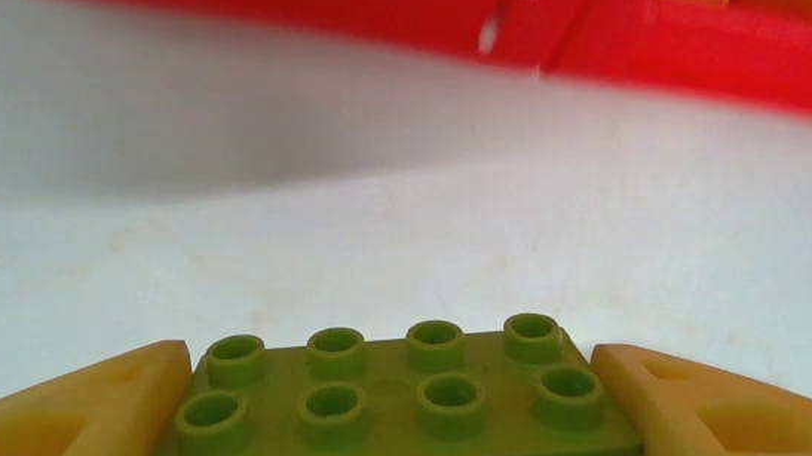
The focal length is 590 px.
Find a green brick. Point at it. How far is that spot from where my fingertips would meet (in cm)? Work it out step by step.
Where the fingertips would meet: pixel (396, 376), depth ~ 9.4 cm
Green brick: pixel (443, 421), depth ~ 7.2 cm
Ahead = object depth - fingertip depth = 7.2 - 9.4 = -2.2 cm
Right of the fingertips ~ 0.5 cm
Down from the fingertips ~ -0.3 cm
Distance = sqrt(ahead**2 + right**2 + down**2) = sqrt((-2.2)**2 + 0.5**2 + (-0.3)**2) = 2.3 cm
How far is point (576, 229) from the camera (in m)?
0.17
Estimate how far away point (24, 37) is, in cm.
14.7
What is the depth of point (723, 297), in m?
0.19
